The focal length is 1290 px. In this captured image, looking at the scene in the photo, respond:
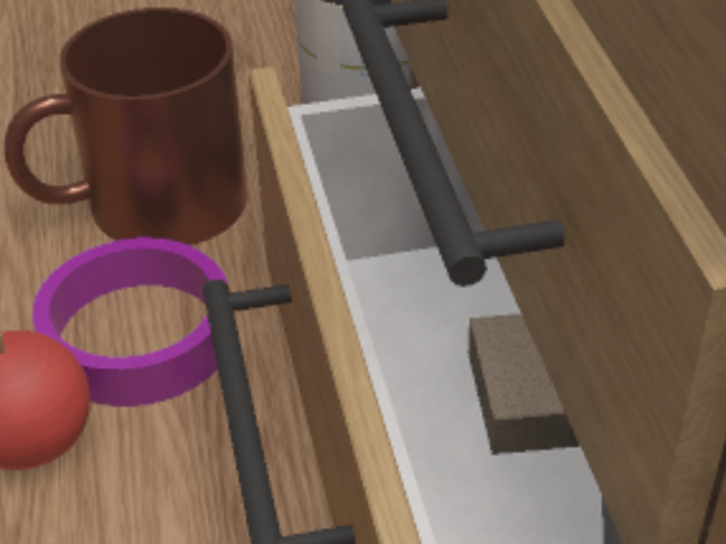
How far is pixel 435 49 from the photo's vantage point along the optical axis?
496 mm

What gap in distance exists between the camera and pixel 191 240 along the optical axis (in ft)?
2.183

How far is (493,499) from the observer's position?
1.705ft

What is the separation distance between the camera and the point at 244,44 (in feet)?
2.680

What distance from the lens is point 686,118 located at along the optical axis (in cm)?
27.5

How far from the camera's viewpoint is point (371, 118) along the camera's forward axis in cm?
58.7

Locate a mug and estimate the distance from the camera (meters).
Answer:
(151, 141), 0.623 meters
